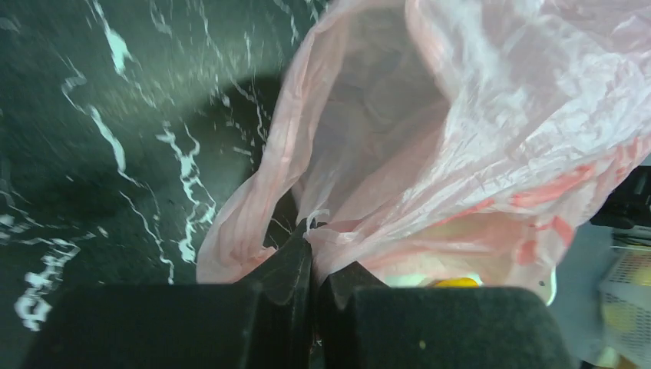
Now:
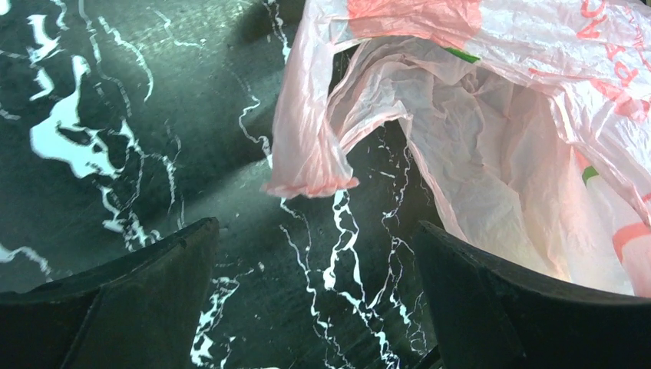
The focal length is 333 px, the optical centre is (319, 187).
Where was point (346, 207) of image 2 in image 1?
[197, 179]
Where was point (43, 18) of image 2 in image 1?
out of view
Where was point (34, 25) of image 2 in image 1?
out of view
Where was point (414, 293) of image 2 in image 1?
hidden
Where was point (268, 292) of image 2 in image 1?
[114, 258]
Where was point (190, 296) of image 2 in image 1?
on the gripper
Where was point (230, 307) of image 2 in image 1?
[70, 271]
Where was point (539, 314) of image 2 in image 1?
on the gripper
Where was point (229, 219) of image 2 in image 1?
[62, 182]
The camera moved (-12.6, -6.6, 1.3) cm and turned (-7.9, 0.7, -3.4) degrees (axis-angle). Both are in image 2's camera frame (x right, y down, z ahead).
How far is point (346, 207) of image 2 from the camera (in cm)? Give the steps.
In image 1: (197, 179)
Lens distortion: small
Corrected for the turn = (197, 179) rotated by (7.9, -0.7, 3.4) degrees = (193, 125)
Parallax in x = 193 - 346 = -153 px
Pixels from centre = 193 - 319 = -126 px
Depth = (focal length * move right - pixels from centre * move ahead) / parallax = (333 * (-12.6) - (-126) * 1.3) / (-153) = (-4195.8 - (-163.8)) / (-153) = -4032 / (-153) = 26.4 cm
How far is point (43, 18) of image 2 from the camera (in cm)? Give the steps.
In image 1: out of view, so can't triangulate
Depth: about 14.2 cm
